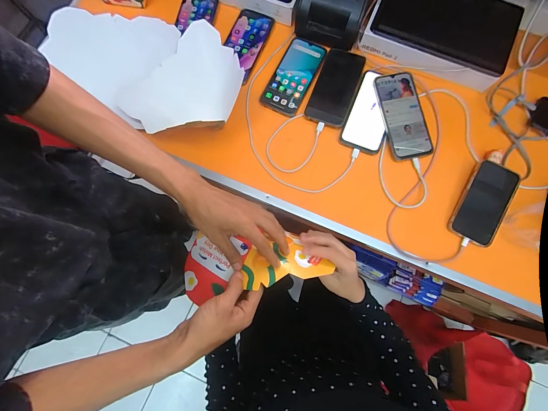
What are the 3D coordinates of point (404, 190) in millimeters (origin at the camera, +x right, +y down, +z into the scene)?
(242, -28, 489)

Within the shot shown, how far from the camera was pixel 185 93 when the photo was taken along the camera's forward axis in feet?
1.529

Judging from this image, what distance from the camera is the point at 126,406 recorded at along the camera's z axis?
125.1cm

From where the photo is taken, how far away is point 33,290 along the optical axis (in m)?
0.257

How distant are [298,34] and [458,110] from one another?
36.0cm

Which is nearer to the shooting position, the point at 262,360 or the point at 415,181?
the point at 415,181

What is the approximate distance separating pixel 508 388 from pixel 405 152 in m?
1.091

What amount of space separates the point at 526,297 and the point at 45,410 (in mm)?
688

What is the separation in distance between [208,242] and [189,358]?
0.503 feet

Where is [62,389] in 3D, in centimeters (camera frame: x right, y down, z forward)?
(-21.6, 18.8, 26.8)

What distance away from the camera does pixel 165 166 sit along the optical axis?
12.68 inches

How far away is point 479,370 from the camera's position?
3.537ft

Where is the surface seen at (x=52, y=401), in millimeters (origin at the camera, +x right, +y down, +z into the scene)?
(-220, 195, 261)

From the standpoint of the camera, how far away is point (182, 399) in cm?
123.8

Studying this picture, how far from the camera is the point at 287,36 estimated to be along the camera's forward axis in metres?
0.588

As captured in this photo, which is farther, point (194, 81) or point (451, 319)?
point (451, 319)

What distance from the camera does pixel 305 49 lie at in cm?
55.6

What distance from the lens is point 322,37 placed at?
21.50 inches

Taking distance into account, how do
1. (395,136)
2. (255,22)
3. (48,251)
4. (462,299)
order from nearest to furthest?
(48,251)
(395,136)
(255,22)
(462,299)

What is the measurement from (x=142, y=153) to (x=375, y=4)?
0.544m

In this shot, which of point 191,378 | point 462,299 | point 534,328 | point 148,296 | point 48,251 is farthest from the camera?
point 191,378

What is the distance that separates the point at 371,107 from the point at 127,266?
1.694 ft

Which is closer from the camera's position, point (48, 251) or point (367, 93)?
point (48, 251)
